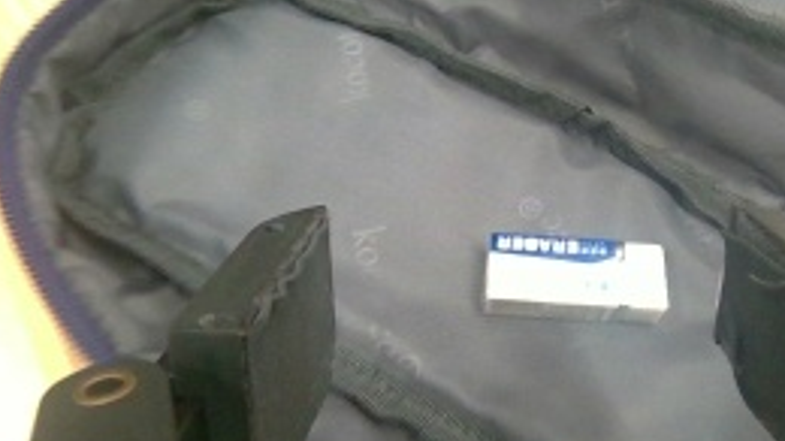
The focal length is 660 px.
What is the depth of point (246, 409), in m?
0.07
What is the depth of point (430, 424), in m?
0.14
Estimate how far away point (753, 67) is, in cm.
16.8
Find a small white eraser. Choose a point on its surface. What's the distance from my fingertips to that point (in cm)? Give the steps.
Where the fingertips would meet: at (521, 252), depth ≈ 11.2 cm
Small white eraser: at (575, 276), depth ≈ 15.7 cm
Forward = object depth − fingertip depth = 15.7 − 11.2 = 4.5 cm
Right of the fingertips ≈ 1.6 cm
Down from the fingertips ≈ 0.8 cm
Straight-line distance = √(forward² + right² + down²) = √(4.5² + 1.6² + 0.8²) = 4.8 cm
